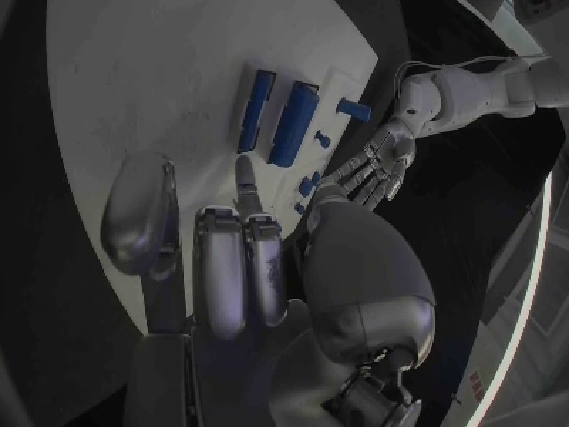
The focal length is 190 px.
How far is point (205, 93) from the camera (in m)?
0.12
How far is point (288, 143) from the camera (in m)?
0.19
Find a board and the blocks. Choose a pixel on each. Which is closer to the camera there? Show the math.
Board: at (150, 37), depth ≈ 7.5 cm
Blocks: at (293, 123), depth ≈ 17.9 cm
Compare the depths: 7.5 < 17.9
Closer to the camera: board
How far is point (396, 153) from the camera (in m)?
0.33
